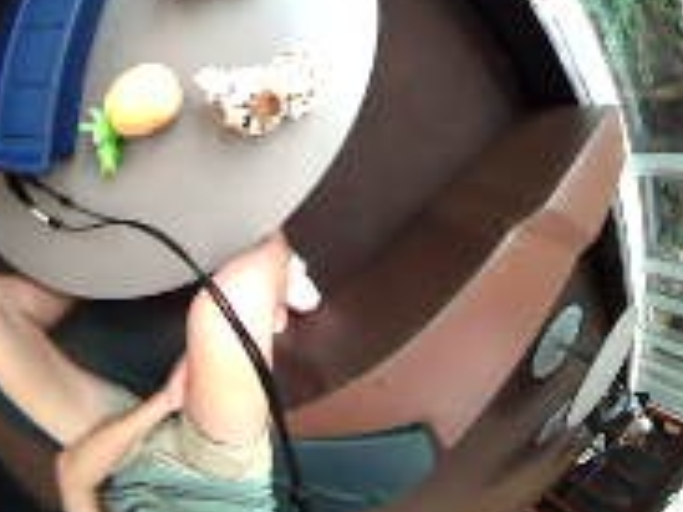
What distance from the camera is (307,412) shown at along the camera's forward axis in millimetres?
621

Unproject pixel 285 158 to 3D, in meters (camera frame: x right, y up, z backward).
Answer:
(-0.084, 0.137, -0.392)

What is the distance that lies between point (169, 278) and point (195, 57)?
32.1 centimetres

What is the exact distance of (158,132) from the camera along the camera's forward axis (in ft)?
1.09

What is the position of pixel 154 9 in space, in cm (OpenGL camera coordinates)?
(-28.9, 32.2, -25.7)

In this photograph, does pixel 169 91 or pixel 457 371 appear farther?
pixel 457 371

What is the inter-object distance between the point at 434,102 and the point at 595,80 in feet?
2.73

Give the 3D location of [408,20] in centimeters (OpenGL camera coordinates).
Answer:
(22.9, 81.5, -74.0)

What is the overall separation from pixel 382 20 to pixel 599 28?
3.352 feet

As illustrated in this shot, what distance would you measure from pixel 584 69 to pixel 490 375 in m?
1.19

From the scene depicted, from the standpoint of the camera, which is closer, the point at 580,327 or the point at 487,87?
the point at 487,87

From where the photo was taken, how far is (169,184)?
1.175 ft

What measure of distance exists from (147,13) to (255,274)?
1.333 ft

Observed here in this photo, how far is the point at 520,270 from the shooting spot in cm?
68.7

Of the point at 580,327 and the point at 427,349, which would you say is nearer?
the point at 427,349

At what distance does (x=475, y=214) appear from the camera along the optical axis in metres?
0.77

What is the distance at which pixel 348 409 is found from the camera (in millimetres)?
647

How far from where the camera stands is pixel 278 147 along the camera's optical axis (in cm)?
38.4

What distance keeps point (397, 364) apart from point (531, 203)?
0.53 metres

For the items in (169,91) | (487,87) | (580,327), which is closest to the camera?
(169,91)

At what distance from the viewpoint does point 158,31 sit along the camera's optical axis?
27.4cm

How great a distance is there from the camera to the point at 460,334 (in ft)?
2.24

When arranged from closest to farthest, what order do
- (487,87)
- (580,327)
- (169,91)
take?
(169,91) → (487,87) → (580,327)
